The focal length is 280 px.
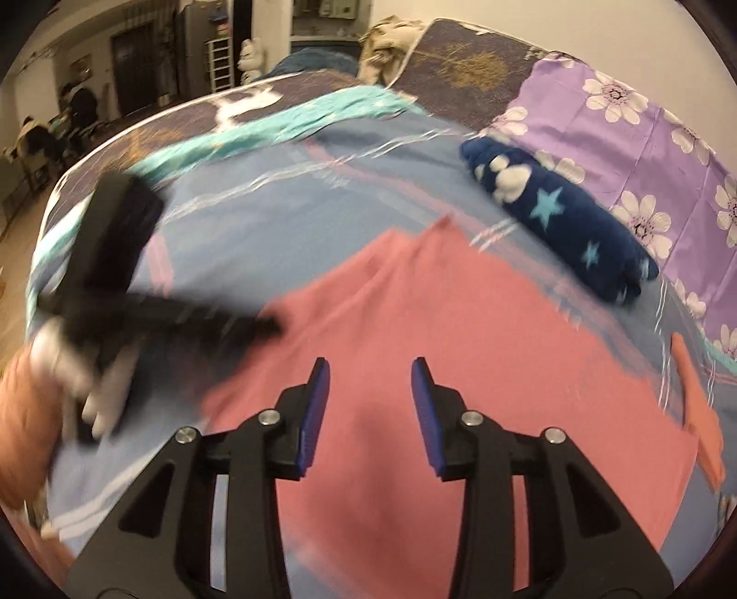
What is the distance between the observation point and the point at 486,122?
0.749 meters

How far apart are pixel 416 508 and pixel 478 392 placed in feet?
0.308

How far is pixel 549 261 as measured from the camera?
0.978 feet

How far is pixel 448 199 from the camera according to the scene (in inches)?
14.72

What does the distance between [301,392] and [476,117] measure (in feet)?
3.257

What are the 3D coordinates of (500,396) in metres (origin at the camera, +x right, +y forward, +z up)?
(0.099, 0.183, -0.078)

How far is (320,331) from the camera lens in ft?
0.668

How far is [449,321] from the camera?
0.226 meters

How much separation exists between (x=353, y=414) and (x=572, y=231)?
0.310 m

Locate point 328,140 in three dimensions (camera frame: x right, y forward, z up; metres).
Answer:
(-0.076, 0.482, 0.289)

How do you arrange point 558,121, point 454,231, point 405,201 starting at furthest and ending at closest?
point 558,121, point 405,201, point 454,231

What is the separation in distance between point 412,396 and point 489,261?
172mm

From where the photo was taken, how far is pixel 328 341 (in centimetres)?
20.1

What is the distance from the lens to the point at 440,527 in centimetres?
12.1

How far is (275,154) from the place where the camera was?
0.444 m

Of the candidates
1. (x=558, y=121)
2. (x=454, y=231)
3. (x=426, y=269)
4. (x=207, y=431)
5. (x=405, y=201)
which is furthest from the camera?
(x=558, y=121)

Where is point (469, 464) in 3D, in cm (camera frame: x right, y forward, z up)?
(2.8, 6.4, -4.8)

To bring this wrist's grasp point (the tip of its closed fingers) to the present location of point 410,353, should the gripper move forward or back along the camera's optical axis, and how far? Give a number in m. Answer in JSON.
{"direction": "forward", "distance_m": 0.075}

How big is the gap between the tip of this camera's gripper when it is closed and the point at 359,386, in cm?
6.0

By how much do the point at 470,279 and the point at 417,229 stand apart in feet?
0.296

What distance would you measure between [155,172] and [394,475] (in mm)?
538

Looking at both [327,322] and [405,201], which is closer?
[327,322]

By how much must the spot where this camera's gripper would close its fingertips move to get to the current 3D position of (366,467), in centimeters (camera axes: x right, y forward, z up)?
(-0.2, 1.7, -6.9)

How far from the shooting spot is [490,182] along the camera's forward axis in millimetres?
392

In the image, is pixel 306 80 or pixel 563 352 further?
pixel 306 80

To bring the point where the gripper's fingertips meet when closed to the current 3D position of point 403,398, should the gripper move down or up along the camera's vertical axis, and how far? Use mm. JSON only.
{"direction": "down", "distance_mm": 35}
